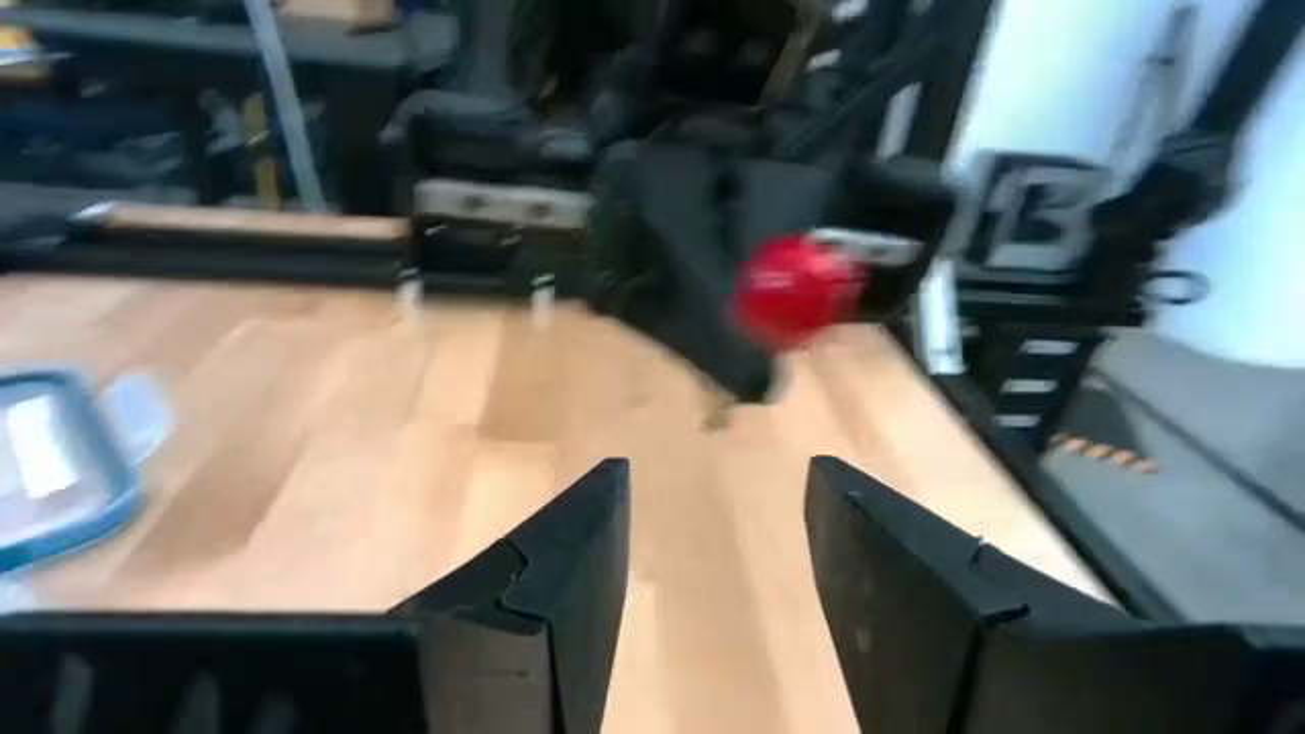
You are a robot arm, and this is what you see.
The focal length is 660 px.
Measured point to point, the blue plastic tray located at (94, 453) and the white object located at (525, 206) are 292 millimetres apart.
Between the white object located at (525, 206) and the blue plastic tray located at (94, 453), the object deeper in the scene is the blue plastic tray.
